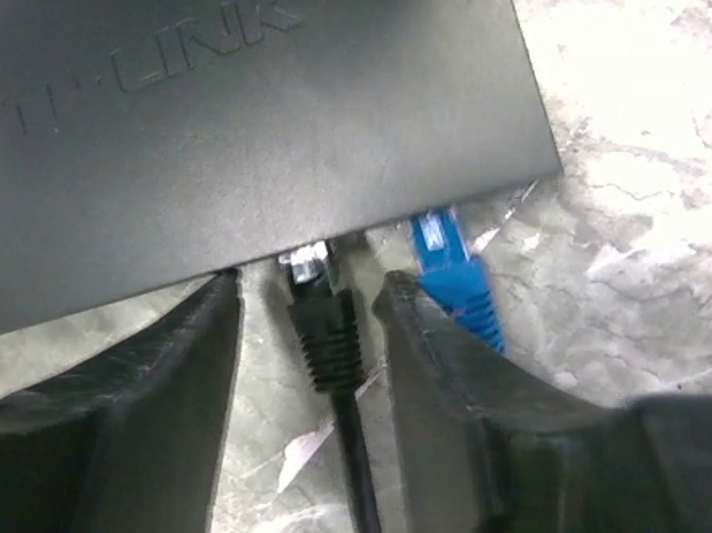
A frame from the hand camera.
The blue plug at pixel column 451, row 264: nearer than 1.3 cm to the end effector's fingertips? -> no
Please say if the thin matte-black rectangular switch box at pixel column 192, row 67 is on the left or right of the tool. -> left
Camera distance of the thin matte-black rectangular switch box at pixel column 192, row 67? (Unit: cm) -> roughly 13.7 cm
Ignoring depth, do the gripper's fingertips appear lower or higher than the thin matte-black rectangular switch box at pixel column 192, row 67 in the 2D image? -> lower
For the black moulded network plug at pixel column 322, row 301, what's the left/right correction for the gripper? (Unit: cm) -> right: 0.3 cm
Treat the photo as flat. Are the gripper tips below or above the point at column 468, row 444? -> above
